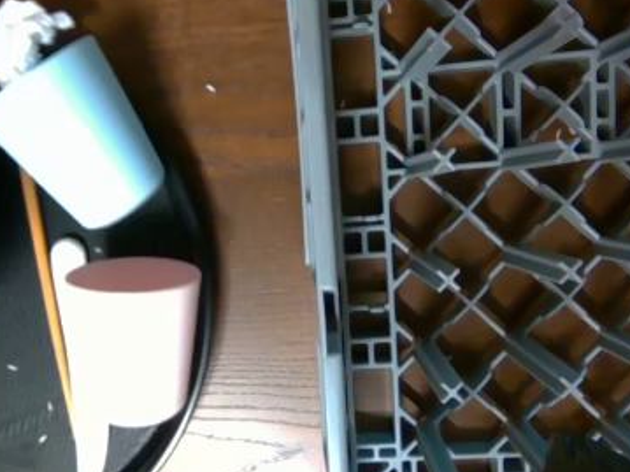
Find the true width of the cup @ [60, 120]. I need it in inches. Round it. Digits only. 3
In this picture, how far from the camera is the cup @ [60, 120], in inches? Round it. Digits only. 12
